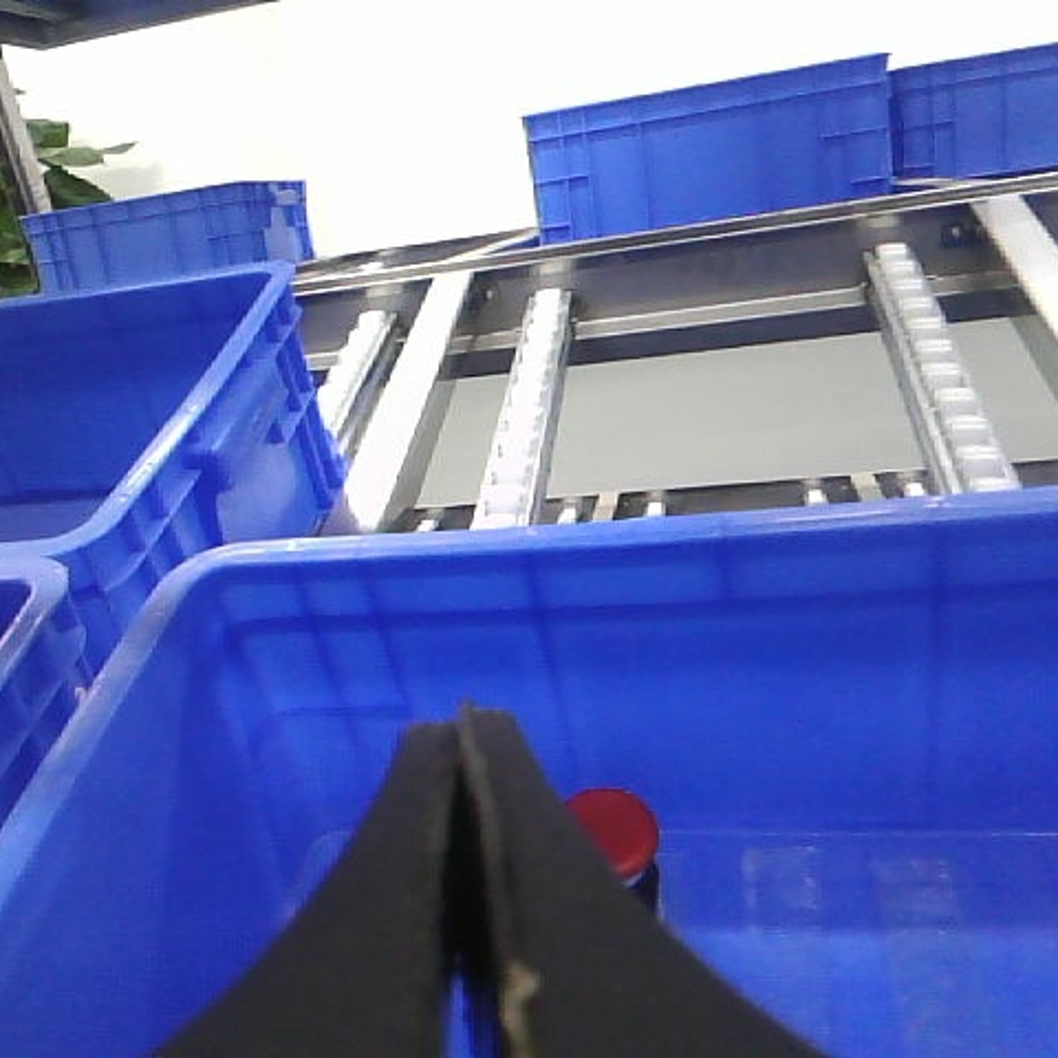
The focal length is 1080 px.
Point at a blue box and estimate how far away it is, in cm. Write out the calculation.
Pixel: (794, 137)
Opposite edges: (535, 178), (890, 122)
Span in pixels = √((890 - 535)² + (178 - 122)²) = 359 px
Physical span ≈ 42.2 cm
Depth = focal length · physical span / span in pixels = 1080 · 42.2 / 359 = 127.0 cm
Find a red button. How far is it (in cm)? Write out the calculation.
Pixel: (613, 816)
Opposite edges: (594, 789), (649, 863)
Span in pixels = √((649 - 594)² + (863 - 789)²) = 92 px
Physical span ≈ 3.3 cm
Depth = focal length · physical span / span in pixels = 1080 · 3.3 / 92 = 38.7 cm
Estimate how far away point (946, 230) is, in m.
0.964
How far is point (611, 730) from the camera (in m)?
0.443
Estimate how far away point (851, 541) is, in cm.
37.2
